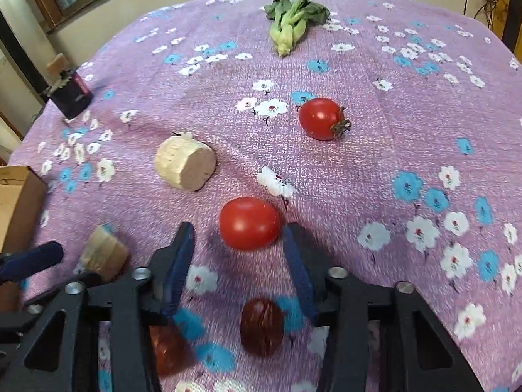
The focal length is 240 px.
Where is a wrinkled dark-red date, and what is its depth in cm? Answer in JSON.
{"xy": [261, 328], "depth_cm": 9.2}
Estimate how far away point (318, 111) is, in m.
0.15
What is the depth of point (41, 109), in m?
1.51
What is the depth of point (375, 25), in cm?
25.3
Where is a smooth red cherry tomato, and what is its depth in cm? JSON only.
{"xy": [249, 223], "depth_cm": 11.7}
